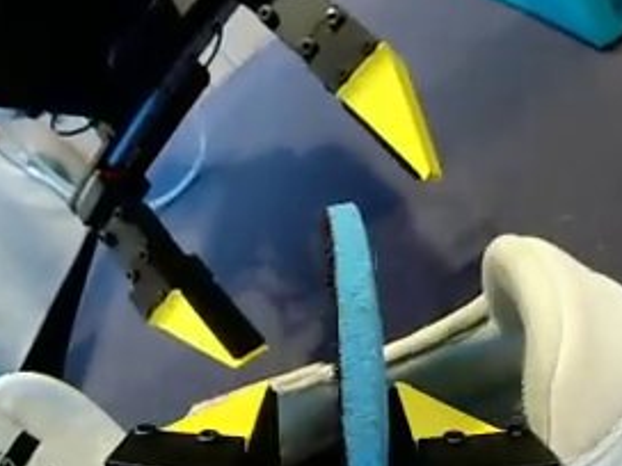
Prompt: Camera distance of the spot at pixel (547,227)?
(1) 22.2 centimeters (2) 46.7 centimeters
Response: (1) 22.2 centimeters

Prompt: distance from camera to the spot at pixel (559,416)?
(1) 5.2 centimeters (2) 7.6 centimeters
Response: (2) 7.6 centimeters

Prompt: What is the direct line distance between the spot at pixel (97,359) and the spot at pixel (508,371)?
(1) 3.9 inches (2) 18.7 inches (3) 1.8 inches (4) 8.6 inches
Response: (2) 18.7 inches

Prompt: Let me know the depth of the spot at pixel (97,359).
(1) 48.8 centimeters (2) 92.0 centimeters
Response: (1) 48.8 centimeters

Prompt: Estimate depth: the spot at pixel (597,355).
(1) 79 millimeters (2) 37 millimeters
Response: (1) 79 millimeters

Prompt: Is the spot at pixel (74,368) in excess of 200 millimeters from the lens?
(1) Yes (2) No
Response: (1) Yes

